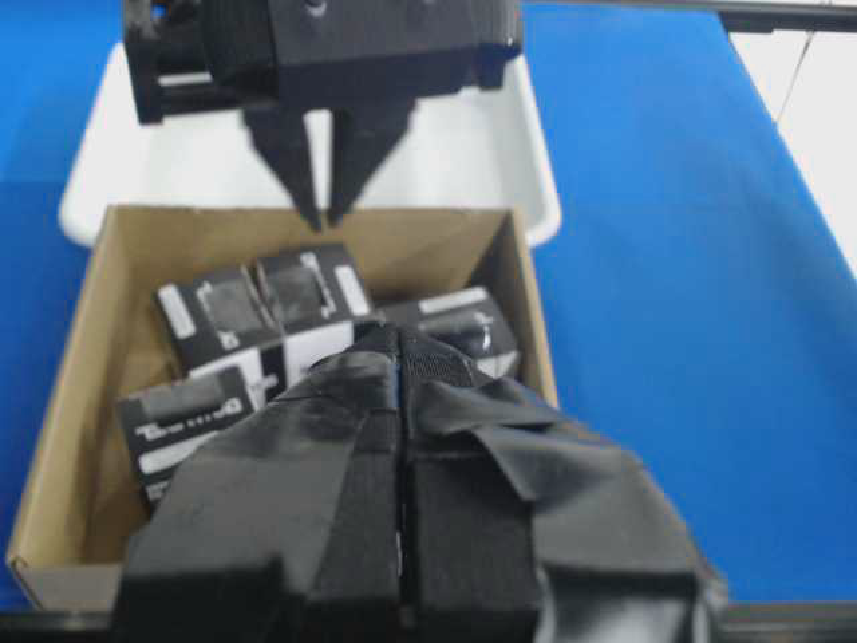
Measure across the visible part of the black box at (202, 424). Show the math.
Physical size ~ 5.3 cm
Endpoints: (130, 456), (253, 403)
Apparent size = sqrt((253 - 130)**2 + (456 - 403)**2) = 134 px
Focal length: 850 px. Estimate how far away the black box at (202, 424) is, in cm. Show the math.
Depth = focal length * physical size / apparent size = 850 * 5.3 / 134 = 33.6 cm
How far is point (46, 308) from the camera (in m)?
0.447
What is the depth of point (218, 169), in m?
0.529
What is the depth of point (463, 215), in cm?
42.2
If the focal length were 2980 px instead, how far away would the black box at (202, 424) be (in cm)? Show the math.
Depth = focal length * physical size / apparent size = 2980 * 5.3 / 134 = 117.9 cm
